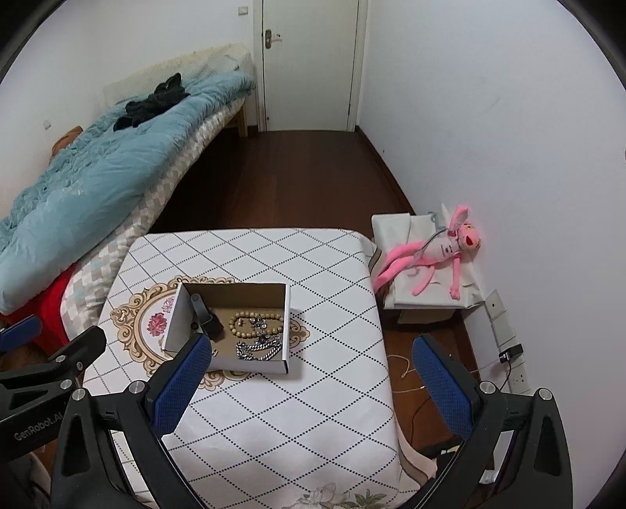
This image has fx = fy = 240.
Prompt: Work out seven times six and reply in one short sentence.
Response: Seven times six is forty-two.

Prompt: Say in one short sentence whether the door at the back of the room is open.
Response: No, the door at the back is closed.

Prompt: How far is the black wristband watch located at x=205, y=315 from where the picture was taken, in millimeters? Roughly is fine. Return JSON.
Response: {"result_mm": 339}

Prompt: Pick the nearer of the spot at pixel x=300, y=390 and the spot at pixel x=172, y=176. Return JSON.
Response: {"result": "spot at pixel x=300, y=390"}

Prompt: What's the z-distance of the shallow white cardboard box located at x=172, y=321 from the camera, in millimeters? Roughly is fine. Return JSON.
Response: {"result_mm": 311}

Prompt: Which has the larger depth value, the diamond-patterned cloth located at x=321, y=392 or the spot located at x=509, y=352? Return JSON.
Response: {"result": "spot located at x=509, y=352"}

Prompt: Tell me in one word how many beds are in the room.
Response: One

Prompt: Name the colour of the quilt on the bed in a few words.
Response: Light blue

